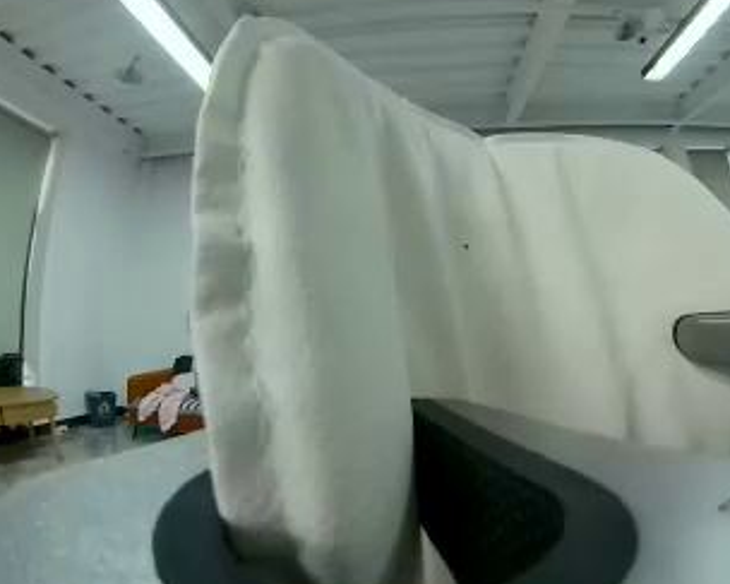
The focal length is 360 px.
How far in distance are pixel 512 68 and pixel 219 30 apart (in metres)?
2.16

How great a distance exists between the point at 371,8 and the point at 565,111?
2118 mm

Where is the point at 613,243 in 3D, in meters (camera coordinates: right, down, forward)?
(0.135, -0.022, 0.173)

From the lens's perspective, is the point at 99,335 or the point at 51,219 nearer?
the point at 51,219

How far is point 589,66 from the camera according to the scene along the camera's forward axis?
7.229ft

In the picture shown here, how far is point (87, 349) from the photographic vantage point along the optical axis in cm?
297.0

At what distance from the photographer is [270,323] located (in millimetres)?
85

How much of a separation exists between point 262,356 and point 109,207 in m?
4.00

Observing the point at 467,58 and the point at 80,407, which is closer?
the point at 467,58

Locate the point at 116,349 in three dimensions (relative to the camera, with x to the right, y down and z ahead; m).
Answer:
(-2.530, 0.666, 3.387)

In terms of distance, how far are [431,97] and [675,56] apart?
191.2cm

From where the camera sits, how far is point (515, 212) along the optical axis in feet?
0.60

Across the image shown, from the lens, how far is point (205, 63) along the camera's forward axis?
5.839 ft

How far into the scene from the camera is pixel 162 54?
2089 millimetres

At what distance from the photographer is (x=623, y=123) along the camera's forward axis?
8.941 ft

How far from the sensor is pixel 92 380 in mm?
3017

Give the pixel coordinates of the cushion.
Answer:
(322, 337)

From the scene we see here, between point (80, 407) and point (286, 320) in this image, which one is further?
point (80, 407)
